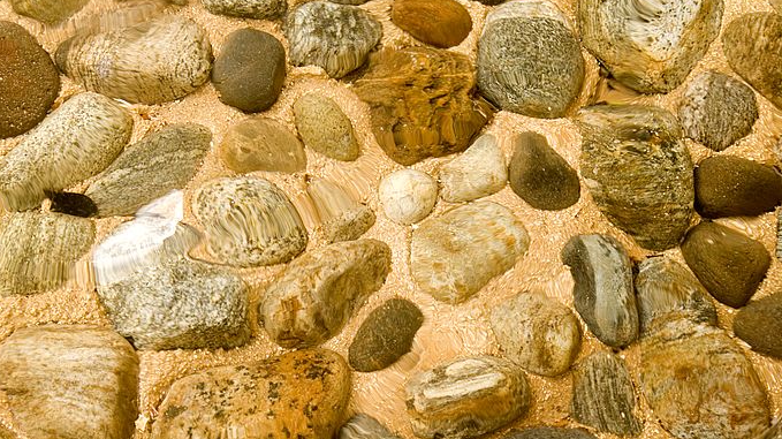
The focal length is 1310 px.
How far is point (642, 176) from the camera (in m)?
0.605
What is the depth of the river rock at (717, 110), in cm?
62.1
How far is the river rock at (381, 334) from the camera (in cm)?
57.9
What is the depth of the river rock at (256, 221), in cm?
58.6
